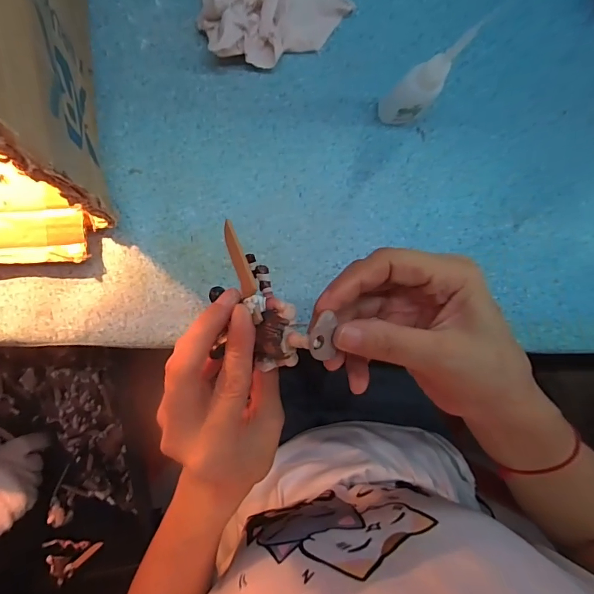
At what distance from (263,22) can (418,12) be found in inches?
4.93

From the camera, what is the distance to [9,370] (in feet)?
1.745

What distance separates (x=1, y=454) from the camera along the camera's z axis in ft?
1.630

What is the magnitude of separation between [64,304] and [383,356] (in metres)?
0.231

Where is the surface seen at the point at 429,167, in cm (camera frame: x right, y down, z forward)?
(10.2, -10.1, 33.5)

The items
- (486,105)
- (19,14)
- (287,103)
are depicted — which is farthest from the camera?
(486,105)

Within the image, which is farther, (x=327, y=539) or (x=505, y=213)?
(x=505, y=213)

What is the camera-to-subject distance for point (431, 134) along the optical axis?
33.3cm

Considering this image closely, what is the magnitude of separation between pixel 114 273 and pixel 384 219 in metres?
0.209

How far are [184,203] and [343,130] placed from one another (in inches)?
5.28

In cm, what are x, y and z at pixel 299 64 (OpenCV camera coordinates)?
(0.0, -17.5, 31.4)

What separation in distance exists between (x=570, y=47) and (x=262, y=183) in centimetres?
26.9

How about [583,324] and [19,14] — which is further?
[583,324]

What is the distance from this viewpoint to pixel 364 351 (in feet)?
0.633

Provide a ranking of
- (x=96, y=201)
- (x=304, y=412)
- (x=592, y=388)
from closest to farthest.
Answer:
(x=96, y=201), (x=304, y=412), (x=592, y=388)

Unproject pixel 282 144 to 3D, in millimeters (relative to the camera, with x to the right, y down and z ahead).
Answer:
(-12, -115, 312)

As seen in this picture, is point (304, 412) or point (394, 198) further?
point (304, 412)

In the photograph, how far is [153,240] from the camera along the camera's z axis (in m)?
0.295

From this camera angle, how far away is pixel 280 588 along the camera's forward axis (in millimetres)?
251

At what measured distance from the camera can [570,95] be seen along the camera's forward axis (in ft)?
1.158

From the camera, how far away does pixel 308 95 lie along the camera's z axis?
31.5cm

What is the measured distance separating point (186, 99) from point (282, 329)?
0.207 meters

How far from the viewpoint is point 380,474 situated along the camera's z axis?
0.428 m
